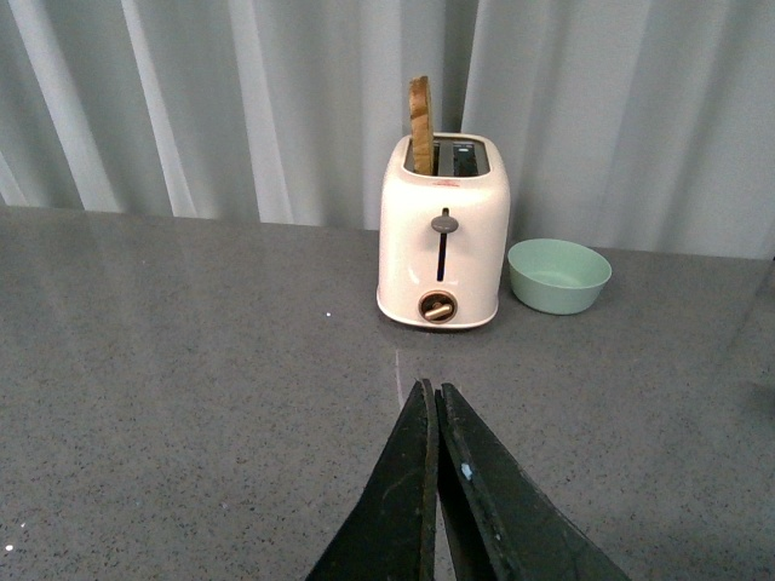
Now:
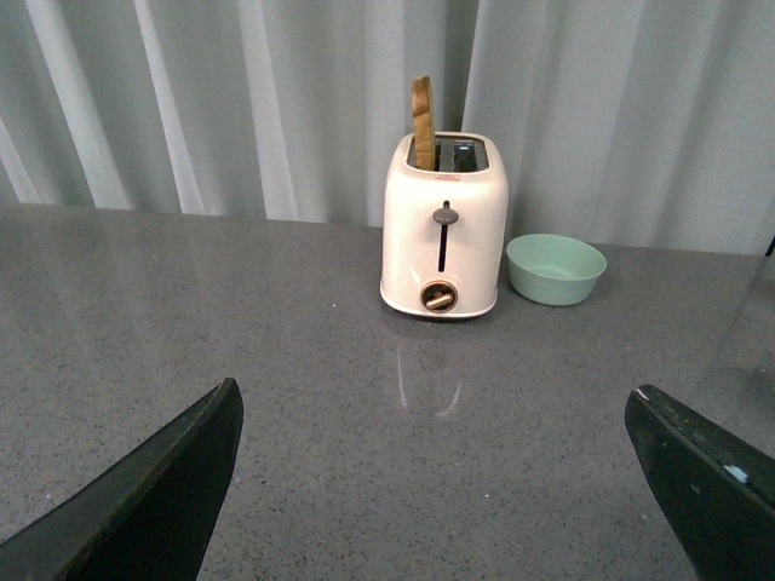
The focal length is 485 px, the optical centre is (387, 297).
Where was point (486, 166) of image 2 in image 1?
[486, 170]
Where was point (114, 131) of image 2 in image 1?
[102, 131]
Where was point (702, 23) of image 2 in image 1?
[712, 19]
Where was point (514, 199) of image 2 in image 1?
[515, 202]
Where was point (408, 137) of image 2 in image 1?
[406, 139]
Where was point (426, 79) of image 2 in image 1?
[424, 78]
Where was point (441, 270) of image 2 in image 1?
[440, 280]
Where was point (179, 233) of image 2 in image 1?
[170, 236]
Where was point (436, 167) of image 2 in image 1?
[435, 170]
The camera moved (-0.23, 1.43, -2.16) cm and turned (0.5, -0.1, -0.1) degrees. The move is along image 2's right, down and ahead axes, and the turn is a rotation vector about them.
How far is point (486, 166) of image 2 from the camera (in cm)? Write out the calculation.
Match in image 1: (486, 170)
Lens distortion: small
With the camera's turn undone = (486, 170) rotated by (-0.5, 0.1, 0.1) degrees = (487, 175)
Shift in y = 175 - 166 = 9 px, too small to triangulate
Depth by eye: about 51.6 cm
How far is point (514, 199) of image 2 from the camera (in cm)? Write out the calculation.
Match in image 1: (515, 202)
Lens distortion: small
With the camera's turn undone = (515, 202) rotated by (-0.5, 0.1, 0.1) degrees = (516, 207)
Shift in y = 207 - 199 = 8 px, too small to triangulate
Depth by eye: about 73.4 cm
